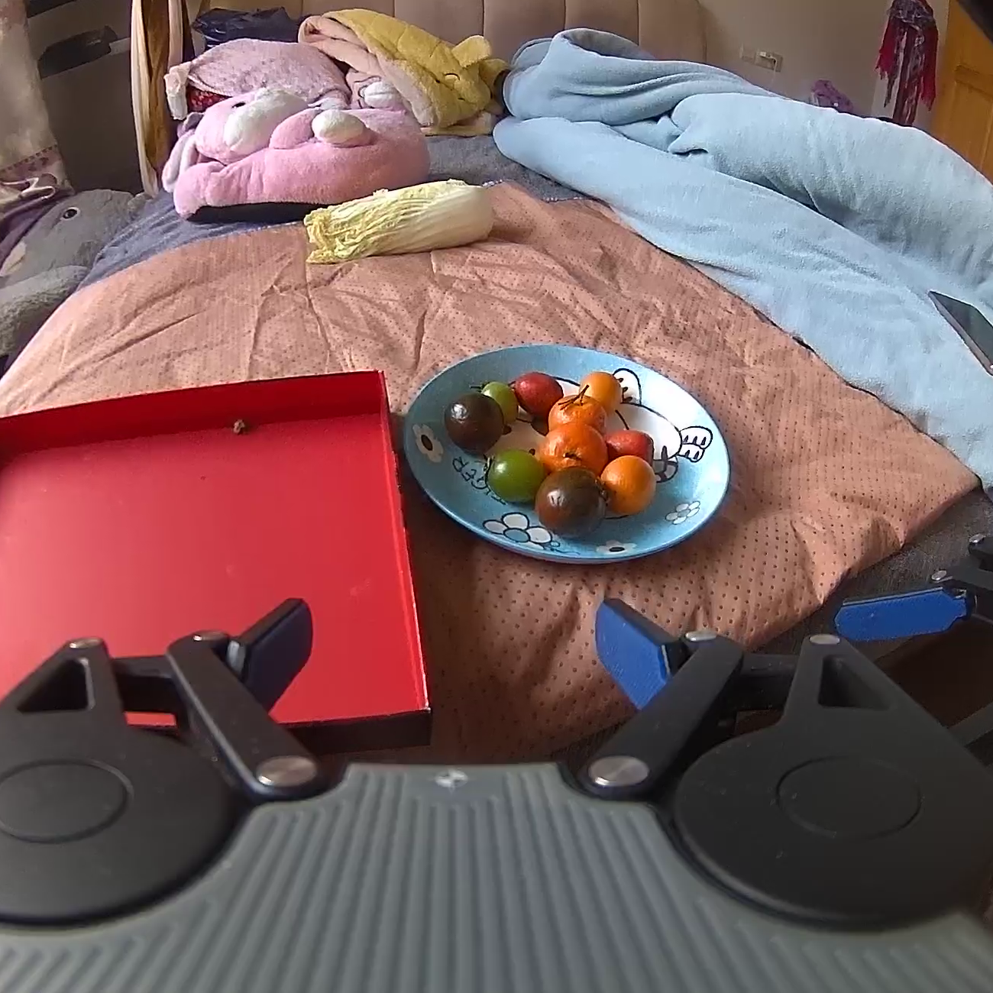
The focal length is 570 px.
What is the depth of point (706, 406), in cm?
39.4
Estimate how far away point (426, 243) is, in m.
0.587
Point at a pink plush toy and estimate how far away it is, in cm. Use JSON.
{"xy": [292, 153], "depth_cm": 62.7}
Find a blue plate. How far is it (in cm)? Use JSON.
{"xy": [697, 504], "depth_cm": 30.9}
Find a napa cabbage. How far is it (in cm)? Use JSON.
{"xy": [399, 222], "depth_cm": 56.9}
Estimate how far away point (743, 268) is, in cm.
49.0
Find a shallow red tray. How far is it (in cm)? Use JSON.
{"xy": [156, 535], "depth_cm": 29.5}
